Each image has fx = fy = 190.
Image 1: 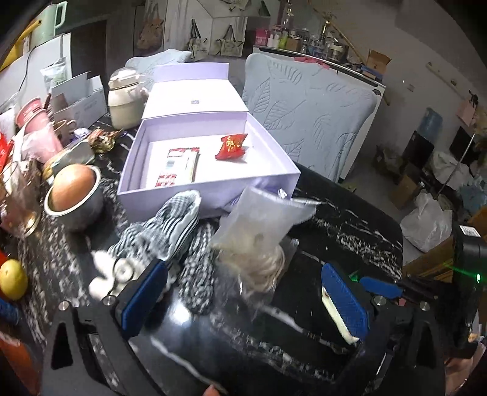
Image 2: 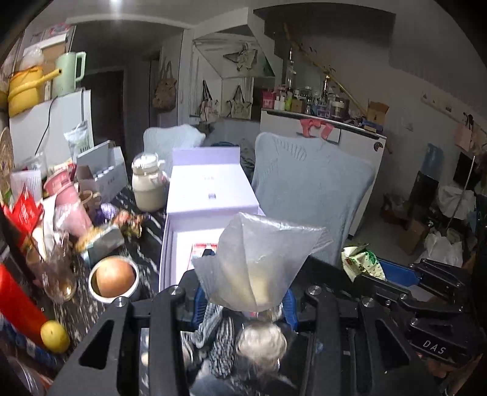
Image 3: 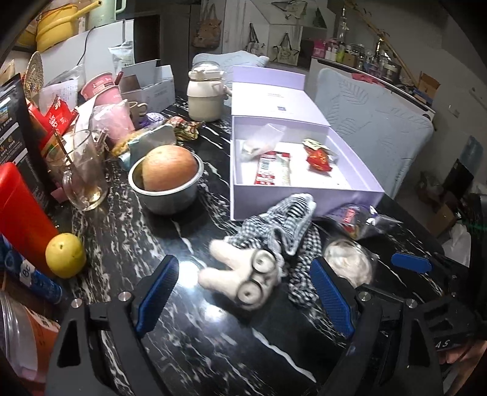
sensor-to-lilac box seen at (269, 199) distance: 21.4 centimetres
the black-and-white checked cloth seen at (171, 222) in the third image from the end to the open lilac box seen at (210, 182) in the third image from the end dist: 6.0 centimetres
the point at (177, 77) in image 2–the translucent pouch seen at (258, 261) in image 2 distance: 221.3 centimetres
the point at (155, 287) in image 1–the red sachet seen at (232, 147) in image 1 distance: 26.3 centimetres
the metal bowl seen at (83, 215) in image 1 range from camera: 17.0 centimetres
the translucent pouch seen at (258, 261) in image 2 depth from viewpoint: 8.2 centimetres
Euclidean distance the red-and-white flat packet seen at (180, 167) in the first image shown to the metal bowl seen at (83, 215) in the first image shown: 16.3 centimetres
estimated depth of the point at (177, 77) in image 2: 160.5 centimetres
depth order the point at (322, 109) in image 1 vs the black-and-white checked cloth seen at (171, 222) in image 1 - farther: the point at (322, 109) in image 1
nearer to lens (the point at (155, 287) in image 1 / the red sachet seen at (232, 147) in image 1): the point at (155, 287) in image 1
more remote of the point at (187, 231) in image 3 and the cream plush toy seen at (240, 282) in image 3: the point at (187, 231) in image 3
